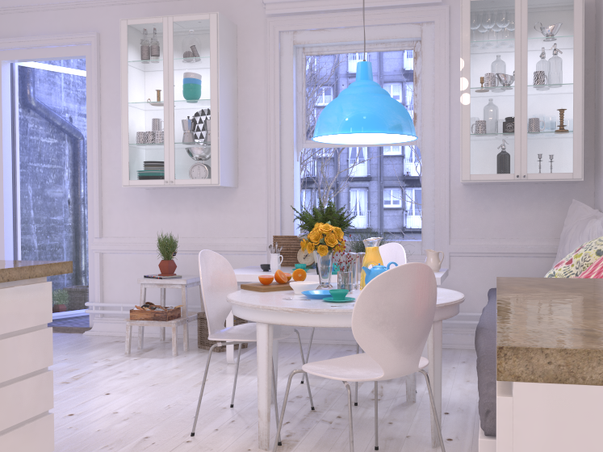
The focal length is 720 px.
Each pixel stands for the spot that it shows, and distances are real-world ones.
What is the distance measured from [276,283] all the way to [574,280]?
208cm

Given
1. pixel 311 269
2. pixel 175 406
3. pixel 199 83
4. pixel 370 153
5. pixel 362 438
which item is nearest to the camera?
pixel 362 438

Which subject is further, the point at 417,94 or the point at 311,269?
the point at 417,94

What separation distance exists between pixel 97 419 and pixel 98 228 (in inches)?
111

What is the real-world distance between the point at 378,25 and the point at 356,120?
2.28 m

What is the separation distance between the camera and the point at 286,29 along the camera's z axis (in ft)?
18.8

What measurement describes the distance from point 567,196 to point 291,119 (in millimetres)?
2204

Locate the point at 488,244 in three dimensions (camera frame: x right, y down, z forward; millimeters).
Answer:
(1404, 142, 5312)

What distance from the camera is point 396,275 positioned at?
8.05 ft

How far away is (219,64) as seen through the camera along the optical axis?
5.47 m

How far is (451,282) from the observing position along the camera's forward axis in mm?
5402

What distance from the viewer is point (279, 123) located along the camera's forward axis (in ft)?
18.9

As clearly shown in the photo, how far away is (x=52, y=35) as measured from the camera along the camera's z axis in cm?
621

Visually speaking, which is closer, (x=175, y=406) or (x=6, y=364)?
(x=6, y=364)

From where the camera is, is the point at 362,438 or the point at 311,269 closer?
the point at 362,438

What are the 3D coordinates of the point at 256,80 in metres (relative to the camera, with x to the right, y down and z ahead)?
(-0.36, -1.17, 5.79)

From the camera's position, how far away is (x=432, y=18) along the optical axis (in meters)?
5.41

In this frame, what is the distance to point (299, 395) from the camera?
3994 mm

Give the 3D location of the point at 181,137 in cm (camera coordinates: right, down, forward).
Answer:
(-92, -68, 554)

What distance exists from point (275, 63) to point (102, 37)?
5.12 ft

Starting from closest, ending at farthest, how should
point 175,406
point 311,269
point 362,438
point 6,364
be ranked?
point 6,364 → point 362,438 → point 175,406 → point 311,269

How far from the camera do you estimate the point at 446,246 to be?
5.40 meters

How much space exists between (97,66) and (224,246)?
6.15 feet
